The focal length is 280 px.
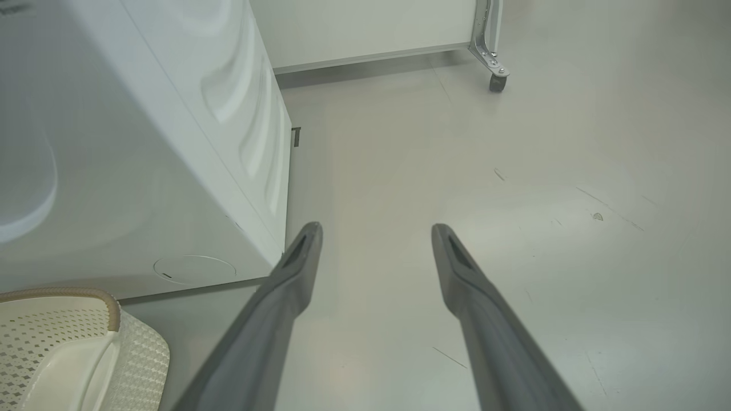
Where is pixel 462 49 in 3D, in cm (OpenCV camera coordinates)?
(36.3, -57.9, 101.5)

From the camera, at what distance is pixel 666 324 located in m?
0.395

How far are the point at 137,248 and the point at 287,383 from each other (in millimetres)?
275

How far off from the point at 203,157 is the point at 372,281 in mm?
325

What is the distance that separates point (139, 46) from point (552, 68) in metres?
1.105

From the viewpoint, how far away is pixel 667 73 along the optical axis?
83.8 cm

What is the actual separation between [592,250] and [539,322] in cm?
18.5

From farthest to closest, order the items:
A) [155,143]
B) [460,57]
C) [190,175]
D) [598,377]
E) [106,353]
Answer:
[460,57], [598,377], [106,353], [190,175], [155,143]

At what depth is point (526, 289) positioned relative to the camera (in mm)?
455

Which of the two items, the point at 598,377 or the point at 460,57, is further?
the point at 460,57

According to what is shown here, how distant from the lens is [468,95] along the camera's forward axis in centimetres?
83.2

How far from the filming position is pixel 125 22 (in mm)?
200

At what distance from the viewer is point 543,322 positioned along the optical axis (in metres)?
0.418

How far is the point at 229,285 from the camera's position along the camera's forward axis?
1.626 feet

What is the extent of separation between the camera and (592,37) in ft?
3.355

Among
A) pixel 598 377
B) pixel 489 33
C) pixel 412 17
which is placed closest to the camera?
pixel 598 377

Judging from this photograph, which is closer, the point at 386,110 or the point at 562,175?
the point at 562,175

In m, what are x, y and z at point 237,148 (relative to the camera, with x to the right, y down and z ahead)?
(-0.172, -0.078, 0.378)

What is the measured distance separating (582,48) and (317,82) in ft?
3.176

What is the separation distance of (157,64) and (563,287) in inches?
24.03

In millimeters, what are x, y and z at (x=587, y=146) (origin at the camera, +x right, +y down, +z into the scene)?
(538, -142, 655)

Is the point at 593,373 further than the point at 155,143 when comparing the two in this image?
Yes

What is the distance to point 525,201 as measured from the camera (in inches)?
22.44
